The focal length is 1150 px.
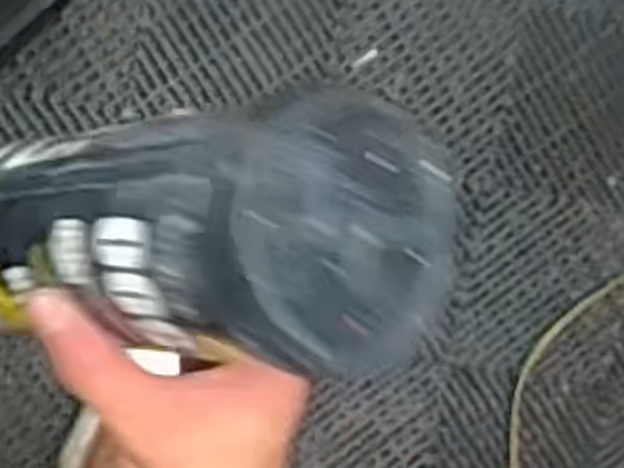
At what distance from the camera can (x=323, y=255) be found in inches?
12.48

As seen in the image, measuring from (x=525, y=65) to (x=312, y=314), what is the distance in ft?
3.28

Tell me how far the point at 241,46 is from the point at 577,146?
1.292 feet

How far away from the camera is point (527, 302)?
4.298 ft

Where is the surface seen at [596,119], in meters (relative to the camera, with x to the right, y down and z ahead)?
(0.313, -0.126, 1.294)

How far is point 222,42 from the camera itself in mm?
1178

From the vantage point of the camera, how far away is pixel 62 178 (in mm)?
390

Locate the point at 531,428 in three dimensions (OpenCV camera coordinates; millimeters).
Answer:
(251, 223, 1336)

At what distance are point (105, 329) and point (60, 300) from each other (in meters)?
0.02

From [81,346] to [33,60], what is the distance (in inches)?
31.53

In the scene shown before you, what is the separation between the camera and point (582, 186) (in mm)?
1307

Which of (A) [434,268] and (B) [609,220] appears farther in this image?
(B) [609,220]

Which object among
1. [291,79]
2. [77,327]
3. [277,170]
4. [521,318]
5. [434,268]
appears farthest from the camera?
[521,318]

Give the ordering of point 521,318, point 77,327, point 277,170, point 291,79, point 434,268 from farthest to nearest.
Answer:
point 521,318 > point 291,79 > point 77,327 > point 434,268 > point 277,170

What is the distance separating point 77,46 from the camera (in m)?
1.14

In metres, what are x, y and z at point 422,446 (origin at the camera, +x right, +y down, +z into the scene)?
(0.124, 0.239, 1.304)

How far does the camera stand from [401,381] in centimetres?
129.0

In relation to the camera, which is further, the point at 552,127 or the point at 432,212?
the point at 552,127

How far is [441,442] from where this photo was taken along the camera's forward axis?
51.38 inches

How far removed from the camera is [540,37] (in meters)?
1.27

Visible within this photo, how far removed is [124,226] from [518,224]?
99.1 centimetres

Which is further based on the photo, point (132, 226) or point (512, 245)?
point (512, 245)

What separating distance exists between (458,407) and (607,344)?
0.19m
